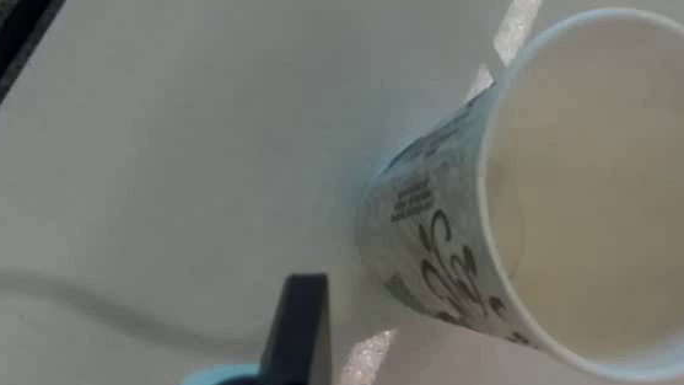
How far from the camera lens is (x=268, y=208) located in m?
0.297

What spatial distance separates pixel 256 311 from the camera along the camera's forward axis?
0.291 meters

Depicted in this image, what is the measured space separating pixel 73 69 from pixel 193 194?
52mm

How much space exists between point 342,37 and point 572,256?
108 mm

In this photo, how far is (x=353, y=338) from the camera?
301mm

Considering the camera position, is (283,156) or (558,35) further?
(283,156)

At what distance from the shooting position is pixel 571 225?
28.1 cm

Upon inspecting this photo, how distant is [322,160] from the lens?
0.305 metres

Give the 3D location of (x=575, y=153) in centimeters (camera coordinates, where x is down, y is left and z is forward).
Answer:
(-1.2, -7.1, 27.0)

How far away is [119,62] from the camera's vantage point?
28.7 centimetres

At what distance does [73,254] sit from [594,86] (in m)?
0.160

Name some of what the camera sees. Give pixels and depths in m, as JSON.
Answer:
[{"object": "patterned paper cup", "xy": [597, 191], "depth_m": 0.271}, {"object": "table", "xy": [203, 123], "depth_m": 0.293}]

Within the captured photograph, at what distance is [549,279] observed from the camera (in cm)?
28.5

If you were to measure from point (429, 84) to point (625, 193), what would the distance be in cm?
8.8

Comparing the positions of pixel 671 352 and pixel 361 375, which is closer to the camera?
pixel 671 352

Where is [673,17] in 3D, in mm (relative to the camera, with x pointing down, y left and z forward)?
(-72, -136, 362)

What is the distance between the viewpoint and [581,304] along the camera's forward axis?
26.5 centimetres

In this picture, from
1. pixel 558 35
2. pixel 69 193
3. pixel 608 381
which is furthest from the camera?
pixel 608 381
